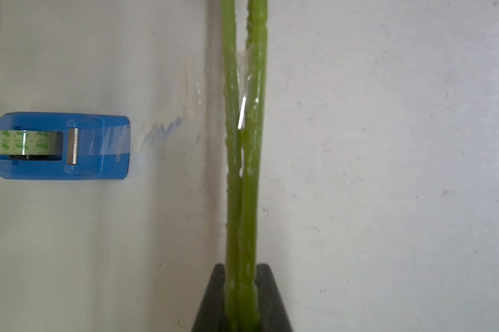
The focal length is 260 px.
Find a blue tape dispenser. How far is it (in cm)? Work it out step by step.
Pixel: (45, 145)
Endpoints: (60, 179), (61, 113)
Size in pixels = √((61 − 60)² + (179 − 113)²) = 66 px
Physical size ≈ 5.1 cm
Distance from the camera = focal length × physical size ÷ size in pixels = 260 × 5.1 ÷ 66 = 20.1 cm
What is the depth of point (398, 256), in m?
0.136
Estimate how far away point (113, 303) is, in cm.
22.2
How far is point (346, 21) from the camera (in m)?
0.154
